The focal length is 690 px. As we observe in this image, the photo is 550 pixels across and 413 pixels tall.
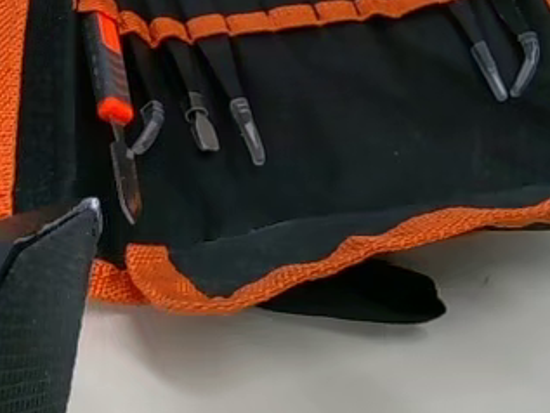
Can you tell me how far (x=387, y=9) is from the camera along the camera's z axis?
0.804ft

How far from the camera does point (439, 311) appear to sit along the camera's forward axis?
0.578ft

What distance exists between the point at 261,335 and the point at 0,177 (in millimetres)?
71

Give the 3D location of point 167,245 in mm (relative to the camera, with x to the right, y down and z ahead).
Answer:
(-28, 10, 176)

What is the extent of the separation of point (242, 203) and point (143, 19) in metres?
0.079

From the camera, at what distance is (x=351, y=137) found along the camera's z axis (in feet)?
0.689

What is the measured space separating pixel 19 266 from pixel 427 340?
4.74 inches

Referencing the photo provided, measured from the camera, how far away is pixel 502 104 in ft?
0.729

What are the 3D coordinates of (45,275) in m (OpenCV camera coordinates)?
(-0.027, 0.008, 0.082)

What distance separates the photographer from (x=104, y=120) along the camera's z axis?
0.188 metres

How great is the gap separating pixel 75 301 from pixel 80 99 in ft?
0.339

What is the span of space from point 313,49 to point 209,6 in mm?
41

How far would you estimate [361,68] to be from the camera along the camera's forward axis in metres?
0.228

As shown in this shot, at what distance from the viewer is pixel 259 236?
0.587 ft

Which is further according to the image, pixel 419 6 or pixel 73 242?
pixel 419 6

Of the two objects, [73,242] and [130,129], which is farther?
[130,129]

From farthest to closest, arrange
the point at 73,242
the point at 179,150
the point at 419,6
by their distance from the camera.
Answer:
the point at 419,6 > the point at 179,150 > the point at 73,242

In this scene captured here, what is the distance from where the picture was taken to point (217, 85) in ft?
0.705

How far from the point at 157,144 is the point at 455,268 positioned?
0.090 m

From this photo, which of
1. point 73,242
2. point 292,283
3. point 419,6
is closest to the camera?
point 73,242

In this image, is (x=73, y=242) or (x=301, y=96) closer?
(x=73, y=242)

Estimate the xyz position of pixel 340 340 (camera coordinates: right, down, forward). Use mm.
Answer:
(16, 32, 169)

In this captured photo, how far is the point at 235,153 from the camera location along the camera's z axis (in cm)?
20.1
